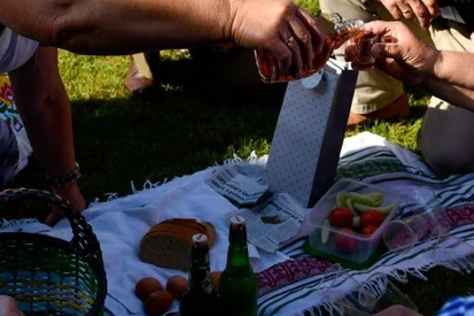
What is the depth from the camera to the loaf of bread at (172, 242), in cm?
380.9
